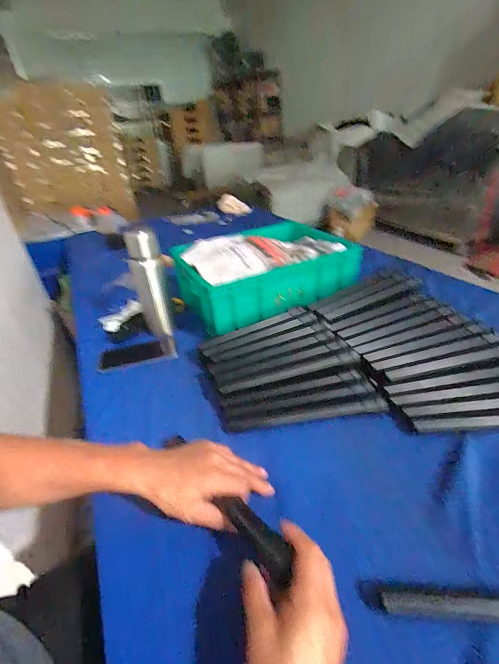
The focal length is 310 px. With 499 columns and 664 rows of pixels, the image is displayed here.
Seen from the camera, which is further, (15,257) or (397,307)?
(15,257)

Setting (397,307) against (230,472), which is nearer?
(230,472)

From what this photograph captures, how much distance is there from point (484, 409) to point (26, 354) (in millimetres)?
1293

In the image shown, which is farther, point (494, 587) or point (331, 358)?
point (331, 358)

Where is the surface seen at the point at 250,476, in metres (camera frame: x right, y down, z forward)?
(0.001, 0.179, 0.388)

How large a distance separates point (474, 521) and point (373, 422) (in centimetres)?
15.9

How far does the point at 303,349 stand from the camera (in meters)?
0.584

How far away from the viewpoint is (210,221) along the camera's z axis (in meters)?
1.546

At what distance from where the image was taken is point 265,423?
1.621ft

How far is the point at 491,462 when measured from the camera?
41.2 centimetres

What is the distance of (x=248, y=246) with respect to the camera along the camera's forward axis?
0.761 meters

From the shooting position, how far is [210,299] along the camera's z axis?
2.089 feet

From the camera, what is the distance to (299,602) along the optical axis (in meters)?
0.248

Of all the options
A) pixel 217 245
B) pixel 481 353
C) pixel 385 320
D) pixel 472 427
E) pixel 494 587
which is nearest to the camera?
pixel 494 587

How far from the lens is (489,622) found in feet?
0.925

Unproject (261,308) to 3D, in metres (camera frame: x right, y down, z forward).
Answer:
(0.027, -0.052, 0.696)

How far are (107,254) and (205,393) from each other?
0.834 m

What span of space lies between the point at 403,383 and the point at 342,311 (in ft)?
0.676

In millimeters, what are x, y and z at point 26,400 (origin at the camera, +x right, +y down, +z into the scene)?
(-752, 232, 1056)

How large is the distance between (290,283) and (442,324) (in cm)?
31.4

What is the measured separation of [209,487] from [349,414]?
254mm

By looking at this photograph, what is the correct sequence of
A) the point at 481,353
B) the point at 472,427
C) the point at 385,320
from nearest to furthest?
the point at 472,427
the point at 481,353
the point at 385,320

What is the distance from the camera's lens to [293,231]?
0.921 metres
